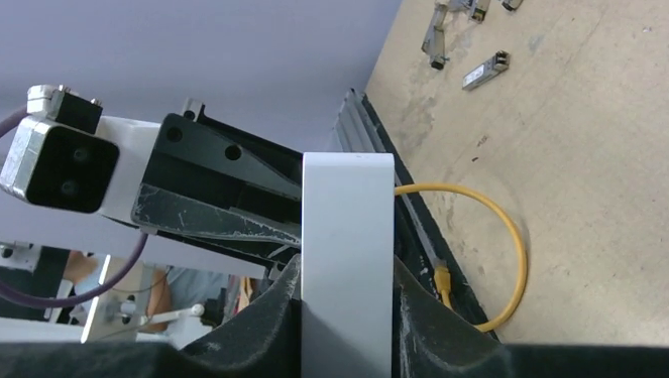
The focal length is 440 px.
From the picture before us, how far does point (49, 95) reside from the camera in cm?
23.1

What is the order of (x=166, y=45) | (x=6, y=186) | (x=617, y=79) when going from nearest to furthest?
1. (x=6, y=186)
2. (x=617, y=79)
3. (x=166, y=45)

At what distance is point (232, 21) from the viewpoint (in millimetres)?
670

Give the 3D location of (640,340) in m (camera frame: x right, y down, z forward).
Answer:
(0.161, 0.079, 0.217)

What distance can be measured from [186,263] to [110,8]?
24.88 inches

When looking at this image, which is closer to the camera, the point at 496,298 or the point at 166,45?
the point at 496,298

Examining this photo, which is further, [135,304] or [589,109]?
[135,304]

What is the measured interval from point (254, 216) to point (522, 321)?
203 millimetres

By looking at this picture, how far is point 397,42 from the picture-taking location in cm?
63.0

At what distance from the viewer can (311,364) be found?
9.9 cm

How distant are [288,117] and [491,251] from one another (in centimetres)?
50.2

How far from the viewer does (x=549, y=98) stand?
32.3 cm

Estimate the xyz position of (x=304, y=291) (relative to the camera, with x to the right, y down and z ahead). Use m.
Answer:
(-0.007, 0.024, 0.102)

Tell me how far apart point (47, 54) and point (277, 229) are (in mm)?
640

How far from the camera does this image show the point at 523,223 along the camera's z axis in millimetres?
318

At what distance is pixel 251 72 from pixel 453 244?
466 mm

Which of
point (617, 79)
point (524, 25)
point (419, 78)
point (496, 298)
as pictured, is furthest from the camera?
point (419, 78)

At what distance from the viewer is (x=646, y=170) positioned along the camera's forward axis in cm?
23.7

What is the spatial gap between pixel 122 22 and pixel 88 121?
0.49 m

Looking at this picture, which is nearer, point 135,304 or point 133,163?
point 133,163

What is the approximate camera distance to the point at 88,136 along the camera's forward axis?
0.759 ft

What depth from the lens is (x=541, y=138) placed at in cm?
32.1

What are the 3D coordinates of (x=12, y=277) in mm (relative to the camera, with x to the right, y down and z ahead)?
(-820, 227, 1126)
